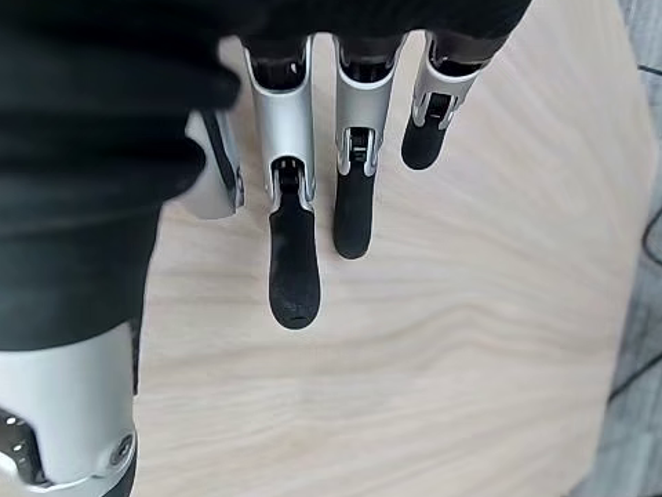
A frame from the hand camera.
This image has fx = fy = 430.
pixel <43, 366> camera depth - 5.6 cm.
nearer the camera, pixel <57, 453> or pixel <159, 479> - Pixel <57, 453>.
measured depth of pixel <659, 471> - 60.2 cm.
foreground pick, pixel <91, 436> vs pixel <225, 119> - Pixel <91, 436>.
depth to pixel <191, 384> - 16.4 cm.
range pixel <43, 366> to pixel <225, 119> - 8.9 cm.
